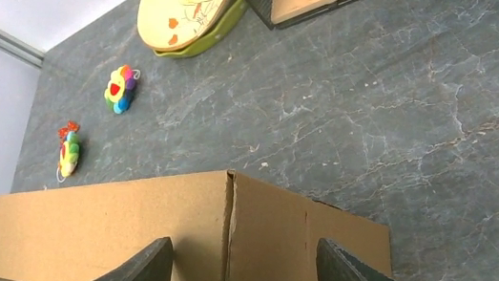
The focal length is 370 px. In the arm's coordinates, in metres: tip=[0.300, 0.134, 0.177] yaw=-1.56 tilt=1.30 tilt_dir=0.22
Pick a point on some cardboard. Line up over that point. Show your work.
Cardboard: pixel (245, 235)
Where the gripper would land: (244, 246)
Gap right in the image ≈ 0.008 m
Gap up in the image ≈ 0.001 m
Image right, in the arm's axes = (cos(yaw), sin(yaw)) = (cos(-1.56), sin(-1.56)) = (0.011, -1.000)
Image up, in the arm's axes = (-sin(yaw), cos(yaw)) = (1.000, 0.011)
Move = gap right × image right + gap up × image up = 0.008 × (0.011, -1.000) + 0.001 × (1.000, 0.011) = (0.001, -0.008) m
Goal = tip + move = (0.300, 0.134) + (0.001, -0.008) = (0.301, 0.126) m
Length of the move = √(0.001² + (-0.008)²) = 0.008 m
Already lined up (within 0.02 m)? 0.008 < 0.02, so yes
